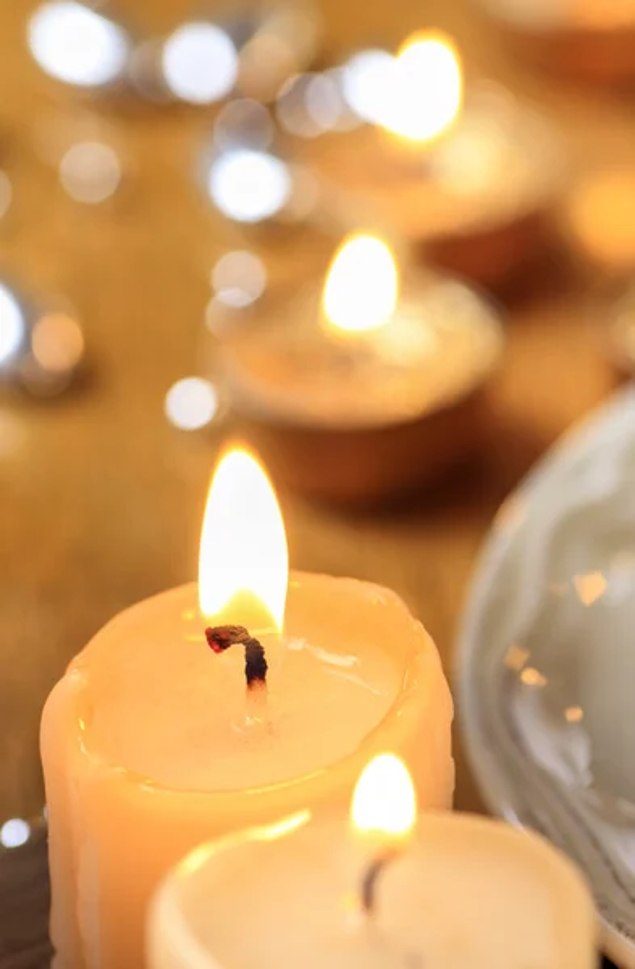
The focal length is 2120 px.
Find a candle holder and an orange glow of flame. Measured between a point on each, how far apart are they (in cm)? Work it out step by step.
Candle holder: at (361, 383), depth ≈ 45.2 cm
Orange glow of flame: at (243, 546), depth ≈ 27.1 cm
Gap across the image ≈ 3.5 cm
Depth gap = 45.2 − 27.1 = 18.1 cm
Distance = √(gap across the image² + depth gap²) = √(3.5² + 18.1²) = 18.4 cm
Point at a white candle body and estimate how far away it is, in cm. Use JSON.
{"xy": [411, 911], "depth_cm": 22.1}
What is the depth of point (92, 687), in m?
0.25
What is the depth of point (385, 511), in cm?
44.5
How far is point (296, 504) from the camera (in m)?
0.45
